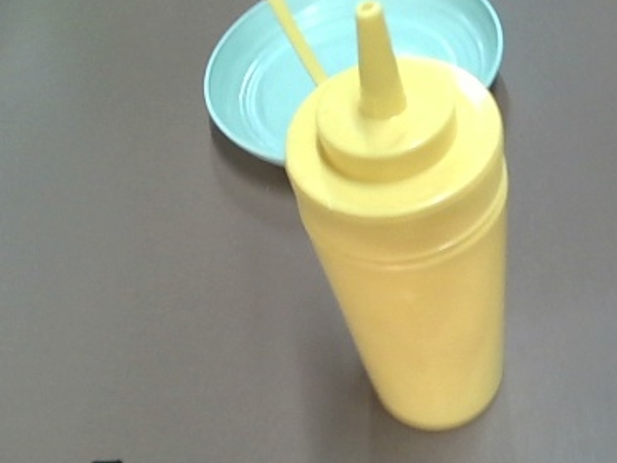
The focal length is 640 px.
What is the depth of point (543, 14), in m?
0.452
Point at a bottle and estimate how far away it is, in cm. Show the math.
Location: (408, 248)
Edges: (301, 214), (505, 214)
Span in the image = 505 − 301 = 204 px
Real span ≈ 5.8 cm
Distance from the camera = focal length × real span ÷ span in the image = 640 × 5.8 ÷ 204 = 18.2 cm
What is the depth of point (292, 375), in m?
0.320
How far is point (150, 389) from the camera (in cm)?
33.0
